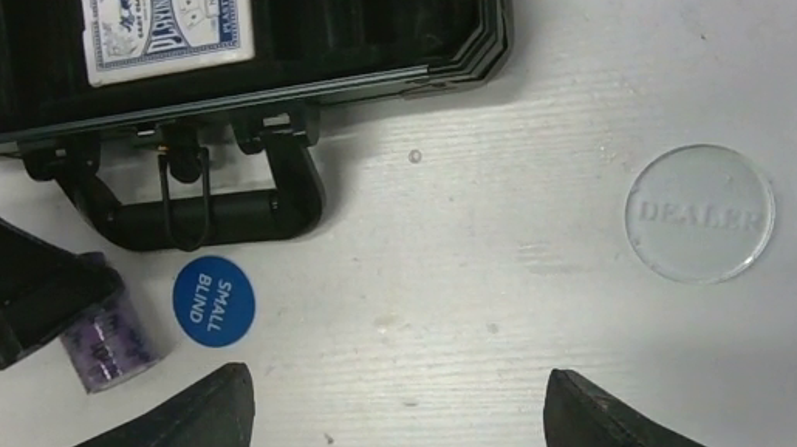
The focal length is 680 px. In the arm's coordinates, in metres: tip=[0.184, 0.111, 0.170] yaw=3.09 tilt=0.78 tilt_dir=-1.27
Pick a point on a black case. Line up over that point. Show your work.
Black case: at (379, 5)
Spot straight below the gripper: (518, 283)
Error right in the picture ≈ -0.058 m
Error up in the picture ≈ 0.120 m
Picture right, in the arm's axes = (cos(yaw), sin(yaw)) = (cos(3.09), sin(3.09)) = (-0.999, 0.052)
Picture up, in the arm's axes = (-sin(yaw), cos(yaw)) = (-0.052, -0.999)
Move = error right * picture right + error up * picture up = -0.058 * (-0.999, 0.052) + 0.120 * (-0.052, -0.999) = (0.052, -0.123) m
New position = tip + move = (0.184, 0.111) + (0.052, -0.123) = (0.236, -0.012) m
Length of the move = sqrt(0.052^2 + (-0.123)^2) = 0.134 m
Lined up before the move (within 0.02 m)? 0.134 >= 0.02, so no
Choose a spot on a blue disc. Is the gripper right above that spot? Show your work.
Blue disc: at (211, 286)
Spot straight below the gripper: (518, 283)
Error right in the picture ≈ -0.161 m
Error up in the picture ≈ -0.008 m
Picture right, in the arm's axes = (cos(yaw), sin(yaw)) = (cos(3.09), sin(3.09)) = (-0.999, 0.052)
Picture up, in the arm's axes = (-sin(yaw), cos(yaw)) = (-0.052, -0.999)
Move = error right * picture right + error up * picture up = -0.161 * (-0.999, 0.052) + (-0.008) * (-0.052, -0.999) = (0.161, 0.000) m
New position = tip + move = (0.184, 0.111) + (0.161, 0.000) = (0.345, 0.111) m
Length of the move = sqrt(0.161^2 + 0.000^2) = 0.161 m
Lined up (within 0.02 m)? 0.161 >= 0.02, so no
